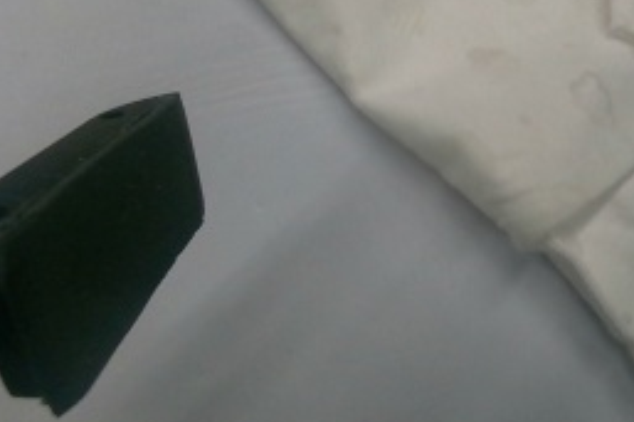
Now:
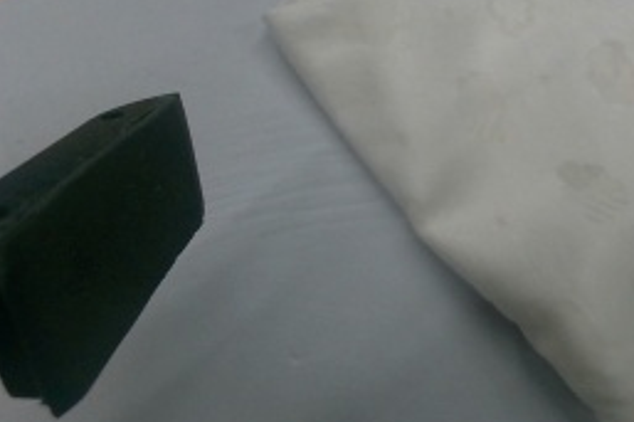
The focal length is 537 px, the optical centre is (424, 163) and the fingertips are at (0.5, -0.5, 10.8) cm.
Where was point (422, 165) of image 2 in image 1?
[354, 49]
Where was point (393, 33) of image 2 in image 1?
out of view
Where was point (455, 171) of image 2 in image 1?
[382, 55]
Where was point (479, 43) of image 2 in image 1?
out of view
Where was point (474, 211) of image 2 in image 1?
[398, 83]
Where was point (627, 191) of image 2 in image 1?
[521, 62]
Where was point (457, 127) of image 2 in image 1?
[383, 22]
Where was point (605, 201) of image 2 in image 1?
[504, 70]
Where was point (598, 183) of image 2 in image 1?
[499, 61]
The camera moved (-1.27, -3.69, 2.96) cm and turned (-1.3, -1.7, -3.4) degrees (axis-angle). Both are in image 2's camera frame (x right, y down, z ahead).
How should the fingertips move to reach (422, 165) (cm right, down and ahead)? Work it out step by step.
Same point in image 1: (354, 49)
Lens distortion: small
With the camera's turn undone = (354, 49) rotated by (1.3, 1.7, 3.4) degrees = (377, 33)
Parallax in y = 33 - 165 = -132 px
Pixels from centre = 33 - 163 = -130 px
Depth = (focal length * move down - pixels from centre * move ahead) / parallax = (537 * (-3.69) - (-130) * 2.96) / (-132) = (-1981.53 - (-384.8)) / (-132) = -1596.73 / (-132) = 12.1 cm
Right of the camera = (x - centre x) * depth / focal length = (422 - 424) * 12.1 / 537 = 0.0 cm
Down from the camera = (y - centre y) * depth / focal length = (165 - 163) * 12.1 / 537 = 0.0 cm
Offset = (right, down, depth) - fingertips = (0.0, 0.0, 12.1) - (0.5, -0.5, 10.8) = (-0.5, 0.5, 1.3) cm
If I closed now, would that point be between the fingertips? maybe
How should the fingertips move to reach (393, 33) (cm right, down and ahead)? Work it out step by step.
Same point in image 1: out of view, so can't triangulate
Depth: about 13.1 cm
Right of the camera = (x - centre x) * depth / focal length = (393 - 424) * 13.1 / 537 = -0.8 cm
Down from the camera = (y - centre y) * depth / focal length = (33 - 163) * 13.1 / 537 = -3.2 cm
Offset = (right, down, depth) - fingertips = (-0.8, -3.2, 13.1) - (0.5, -0.5, 10.8) = (-1.3, -2.7, 2.3) cm
If I closed now, would that point be between the fingertips? no
